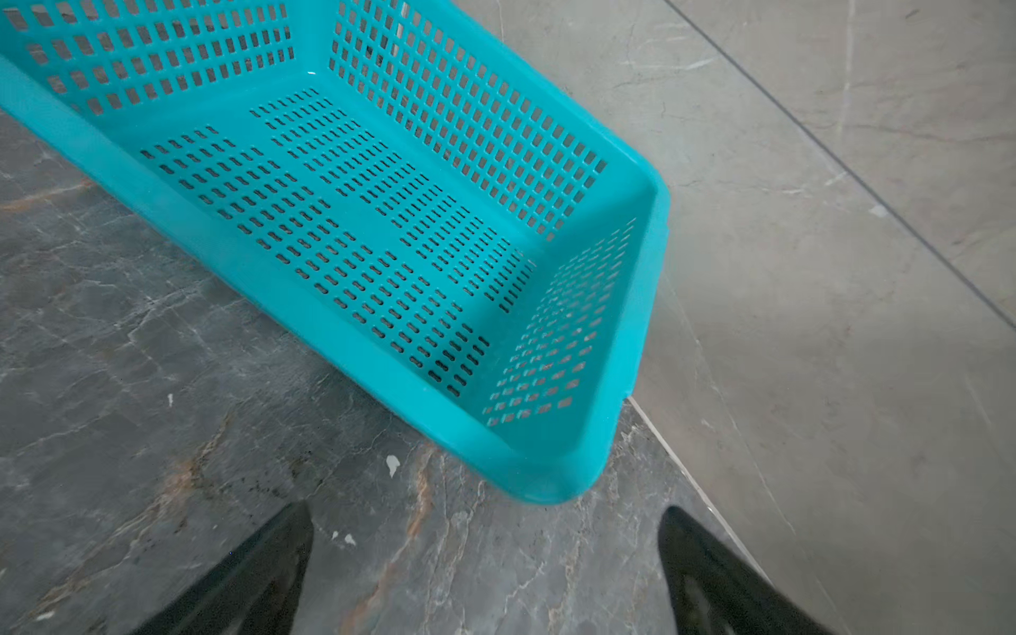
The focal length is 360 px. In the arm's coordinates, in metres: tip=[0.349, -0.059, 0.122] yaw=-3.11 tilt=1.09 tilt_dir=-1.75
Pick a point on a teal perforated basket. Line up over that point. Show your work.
Teal perforated basket: at (329, 335)
Spot straight below the gripper: (402, 543)
Gap right in the picture ~ -0.049 m
Gap up in the picture ~ 0.048 m
Picture right, in the arm's axes = (cos(yaw), sin(yaw)) = (cos(-3.11), sin(-3.11)) = (-1.000, -0.032)
Picture up, in the arm's axes = (-sin(yaw), cos(yaw)) = (0.032, -1.000)
Move = gap right * picture right + gap up * picture up = -0.049 * (-1.000, -0.032) + 0.048 * (0.032, -1.000) = (0.051, -0.046) m
Goal = tip + move = (0.349, -0.059) + (0.051, -0.046) = (0.400, -0.105) m
Distance to move = sqrt(0.051**2 + (-0.046)**2) = 0.069 m
Already lined up (within 0.02 m)? 0.069 >= 0.02, so no
